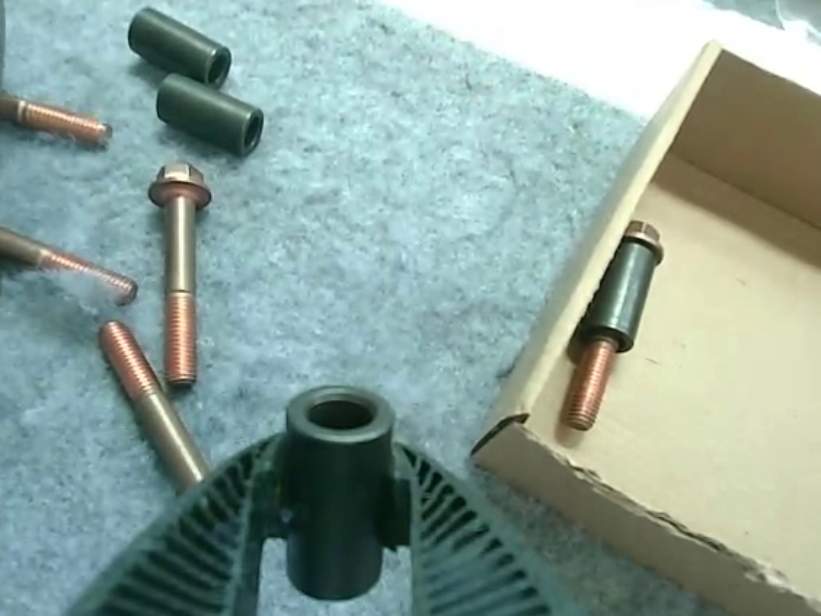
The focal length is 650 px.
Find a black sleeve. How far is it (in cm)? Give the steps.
Location: (336, 495)
Endpoints: (337, 386), (337, 599)
Size in pixels = 599 − 386 = 213 px
Actual size ≈ 3.8 cm
Distance = focal length × actual size ÷ size in pixels = 650 × 3.8 ÷ 213 = 11.6 cm
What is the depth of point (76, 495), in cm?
19.1
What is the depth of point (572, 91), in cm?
26.8
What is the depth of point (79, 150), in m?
0.235
